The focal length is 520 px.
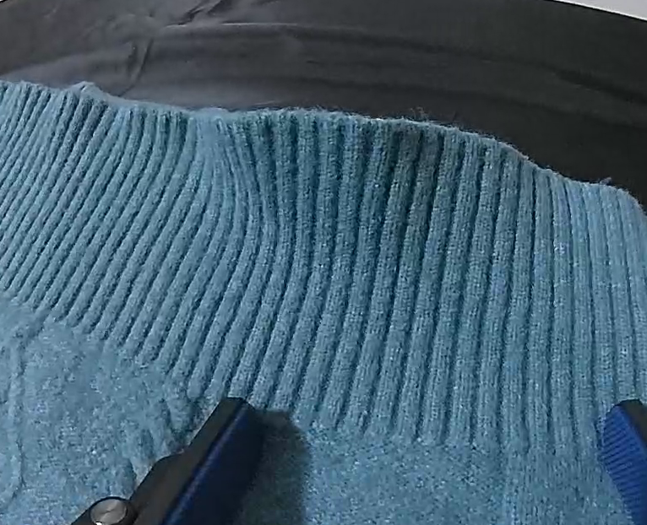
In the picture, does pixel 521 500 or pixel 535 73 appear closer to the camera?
pixel 521 500

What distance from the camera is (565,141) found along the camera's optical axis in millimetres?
165

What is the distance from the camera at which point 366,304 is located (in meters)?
0.128

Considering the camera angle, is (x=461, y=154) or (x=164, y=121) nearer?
(x=461, y=154)

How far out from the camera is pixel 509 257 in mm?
127

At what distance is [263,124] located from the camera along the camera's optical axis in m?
0.132

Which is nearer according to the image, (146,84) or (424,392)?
(424,392)

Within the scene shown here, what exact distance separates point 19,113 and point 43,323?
98mm

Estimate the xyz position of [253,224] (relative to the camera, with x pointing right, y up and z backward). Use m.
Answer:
(-0.019, 0.010, -0.143)

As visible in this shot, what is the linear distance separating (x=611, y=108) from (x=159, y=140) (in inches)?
6.59

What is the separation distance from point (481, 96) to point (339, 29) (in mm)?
81

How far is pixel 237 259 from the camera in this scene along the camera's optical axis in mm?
142

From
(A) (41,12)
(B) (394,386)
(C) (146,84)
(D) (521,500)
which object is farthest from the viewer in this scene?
(A) (41,12)

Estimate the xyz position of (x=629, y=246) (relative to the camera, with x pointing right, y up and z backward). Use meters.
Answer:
(0.083, 0.005, -0.124)

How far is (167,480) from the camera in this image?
0.086 meters

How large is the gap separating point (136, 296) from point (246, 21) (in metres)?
0.164

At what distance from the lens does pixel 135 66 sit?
9.14 inches

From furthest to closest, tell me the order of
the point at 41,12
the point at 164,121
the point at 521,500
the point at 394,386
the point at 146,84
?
the point at 41,12 > the point at 146,84 > the point at 164,121 > the point at 394,386 > the point at 521,500

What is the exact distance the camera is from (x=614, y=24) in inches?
8.39

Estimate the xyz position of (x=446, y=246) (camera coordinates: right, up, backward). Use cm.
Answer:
(3.1, 0.4, -12.9)

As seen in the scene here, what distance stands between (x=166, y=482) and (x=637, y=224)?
0.442 ft

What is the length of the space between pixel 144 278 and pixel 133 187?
0.113 ft

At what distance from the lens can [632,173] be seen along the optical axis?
15.3 cm
